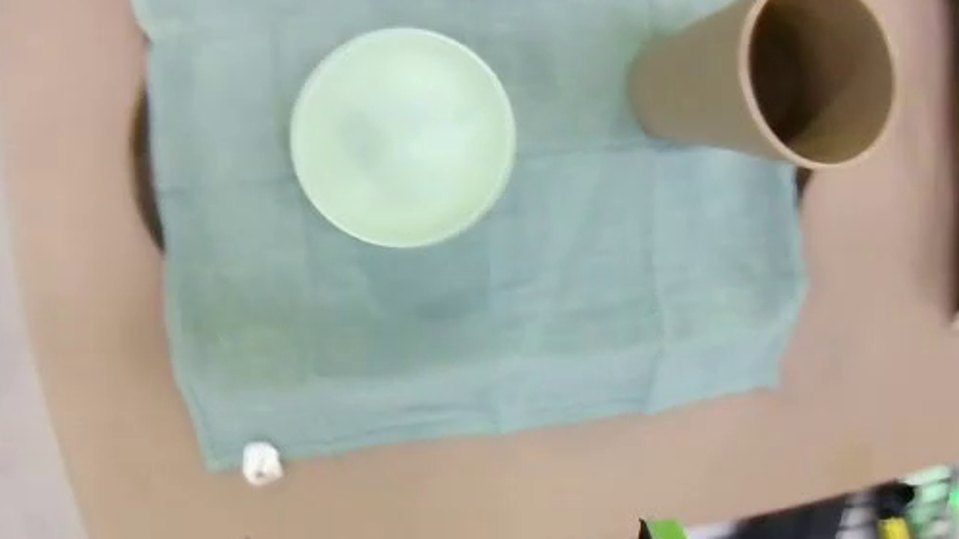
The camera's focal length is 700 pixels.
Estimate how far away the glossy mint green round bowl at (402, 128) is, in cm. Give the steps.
True size ≈ 12.1 cm
Edges: (290, 137), (514, 137)
Size in pixels = 514 - 290 = 224 px
Depth = focal length × true size / size in pixels = 700 × 12.1 / 224 = 37.8 cm
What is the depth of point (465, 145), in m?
0.365
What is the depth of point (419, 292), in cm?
42.6
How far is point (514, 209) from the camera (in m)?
0.422
